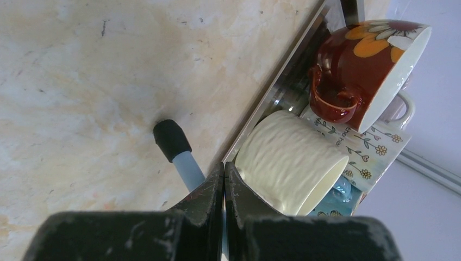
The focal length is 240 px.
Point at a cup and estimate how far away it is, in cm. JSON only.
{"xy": [368, 54], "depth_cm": 19.9}
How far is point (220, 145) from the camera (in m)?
0.228
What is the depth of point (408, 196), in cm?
53.9
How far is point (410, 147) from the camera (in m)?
0.559
